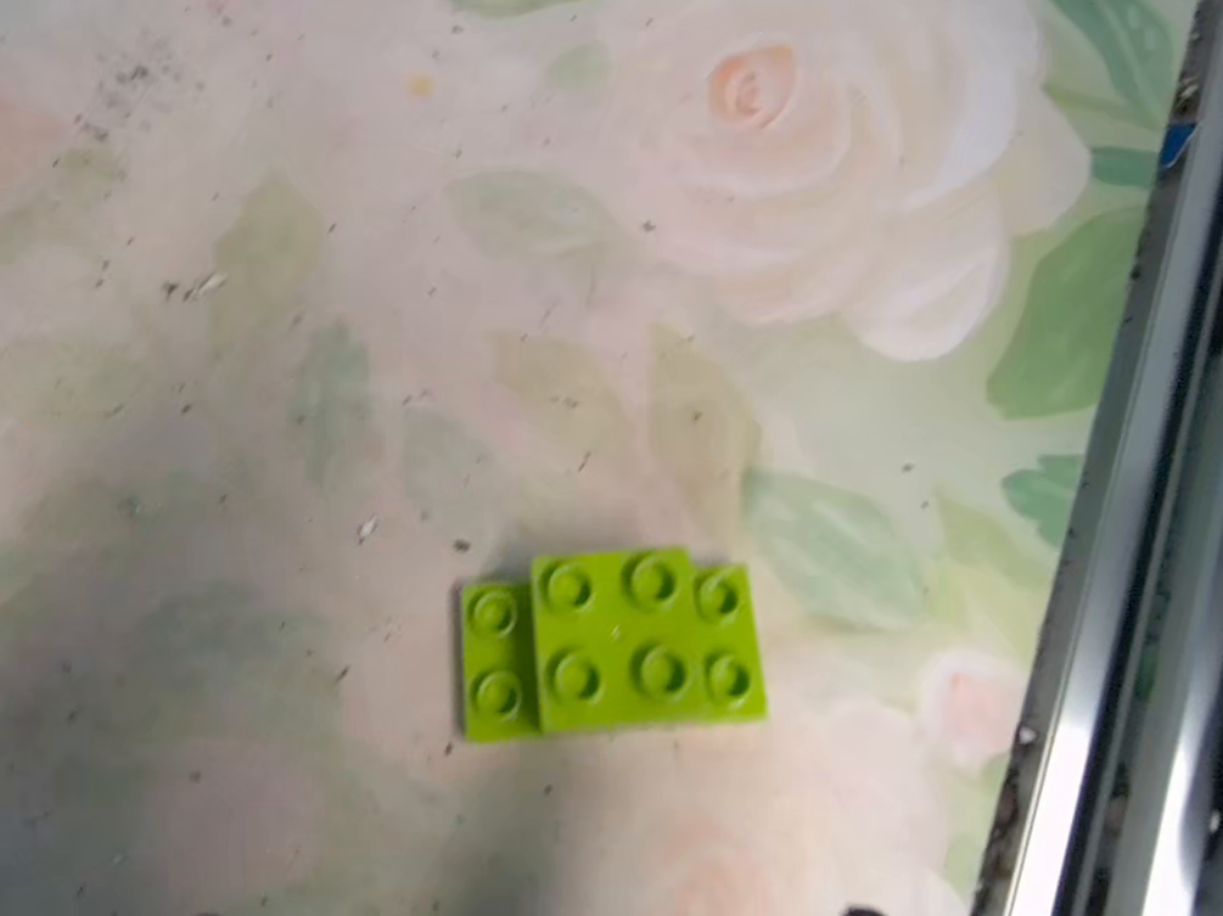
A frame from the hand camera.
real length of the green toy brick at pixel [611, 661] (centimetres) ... 6.5
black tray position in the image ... can't see any black tray
